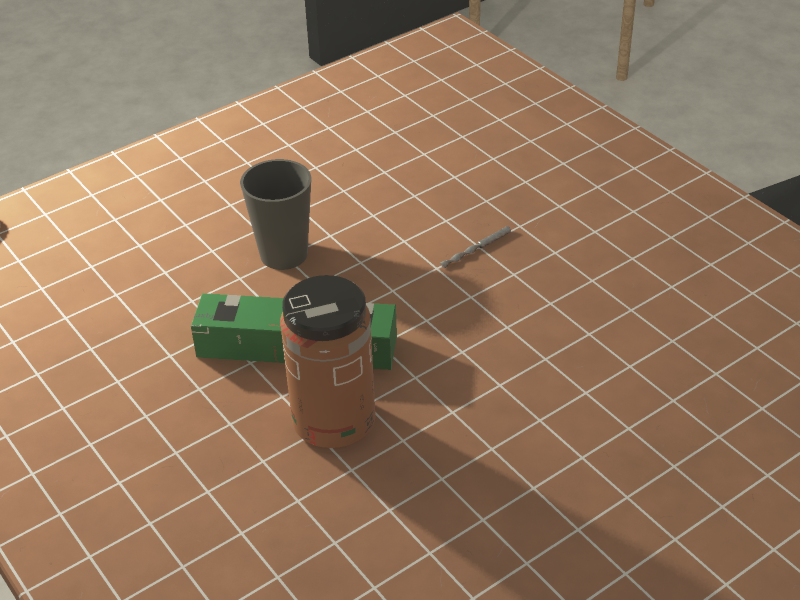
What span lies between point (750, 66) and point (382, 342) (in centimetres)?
228.9

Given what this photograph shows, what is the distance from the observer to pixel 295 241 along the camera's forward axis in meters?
1.306

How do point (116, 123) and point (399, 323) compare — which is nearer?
point (399, 323)

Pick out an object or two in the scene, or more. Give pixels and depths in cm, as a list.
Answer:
- jar (328, 360): 106.5 cm
- cup (280, 216): 127.3 cm

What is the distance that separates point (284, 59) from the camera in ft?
10.779

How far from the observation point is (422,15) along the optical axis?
3371 mm

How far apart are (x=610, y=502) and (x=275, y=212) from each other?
0.435 meters

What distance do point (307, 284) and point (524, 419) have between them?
0.787 feet

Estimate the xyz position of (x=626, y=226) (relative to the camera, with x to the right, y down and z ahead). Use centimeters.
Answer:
(24.2, -7.8, 136.9)

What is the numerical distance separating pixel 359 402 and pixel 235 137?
51.1 cm

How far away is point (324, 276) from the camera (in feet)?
3.592

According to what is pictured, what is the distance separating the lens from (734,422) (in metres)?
1.157

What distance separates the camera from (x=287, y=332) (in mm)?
1070

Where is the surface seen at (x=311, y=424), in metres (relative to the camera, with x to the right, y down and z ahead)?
(-0.077, 0.109, 1.123)

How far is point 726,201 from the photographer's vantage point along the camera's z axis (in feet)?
4.584

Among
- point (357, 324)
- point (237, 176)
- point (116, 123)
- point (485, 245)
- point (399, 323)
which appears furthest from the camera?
point (116, 123)

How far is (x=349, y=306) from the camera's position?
1066 mm

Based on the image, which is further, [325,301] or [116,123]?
[116,123]
